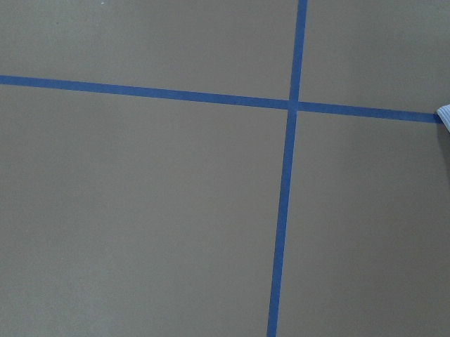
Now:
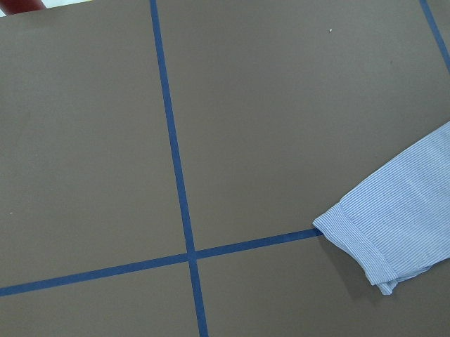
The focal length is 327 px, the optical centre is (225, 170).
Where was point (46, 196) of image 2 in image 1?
out of view
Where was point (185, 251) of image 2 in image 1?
[287, 99]
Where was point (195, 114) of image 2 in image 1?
out of view
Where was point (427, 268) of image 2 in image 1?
out of view
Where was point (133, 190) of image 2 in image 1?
[245, 14]
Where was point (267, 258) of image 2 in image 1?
[375, 130]
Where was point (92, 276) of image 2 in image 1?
[181, 96]
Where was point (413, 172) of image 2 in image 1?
out of view
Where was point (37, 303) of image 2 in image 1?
[118, 108]
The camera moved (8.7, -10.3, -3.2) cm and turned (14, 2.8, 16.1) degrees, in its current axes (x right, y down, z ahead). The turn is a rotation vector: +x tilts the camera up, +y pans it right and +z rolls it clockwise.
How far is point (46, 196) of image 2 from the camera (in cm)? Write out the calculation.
Same point in image 1: out of view, so can't triangulate
Estimated depth ≈ 41.9 cm
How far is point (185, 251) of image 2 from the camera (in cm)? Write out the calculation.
Same point in image 1: (287, 99)
Lens distortion: small
Without the rotation = (287, 99) rotated by (-14, -2.8, -16.1) degrees = (259, 168)
Disparity in y = 168 - 251 = -83 px
Pixels from centre = 168 - 170 = -2 px
Depth = (focal length · move down - pixels from centre · move ahead) / disparity = (327 · (-10.3) - (-2) · (-3.2)) / (-83) = (-3368.1 - 6.4) / (-83) = -3374.5 / (-83) = 40.7 cm
